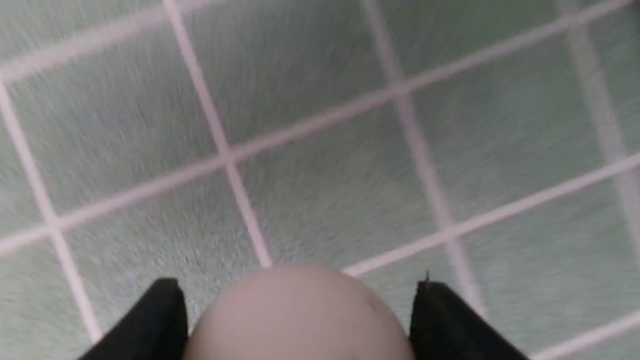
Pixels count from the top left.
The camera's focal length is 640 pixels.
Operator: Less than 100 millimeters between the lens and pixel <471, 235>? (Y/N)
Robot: N.
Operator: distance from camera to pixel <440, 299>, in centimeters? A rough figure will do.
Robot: Roughly 11 centimeters.
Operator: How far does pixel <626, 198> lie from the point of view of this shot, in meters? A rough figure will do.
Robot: Roughly 0.20 meters.
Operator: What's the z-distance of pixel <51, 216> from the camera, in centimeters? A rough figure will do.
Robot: Roughly 19 centimeters.
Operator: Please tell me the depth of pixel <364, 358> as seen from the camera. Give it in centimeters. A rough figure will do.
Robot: Roughly 10 centimeters.
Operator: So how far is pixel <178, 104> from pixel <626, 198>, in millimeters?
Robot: Roughly 140 millimeters.
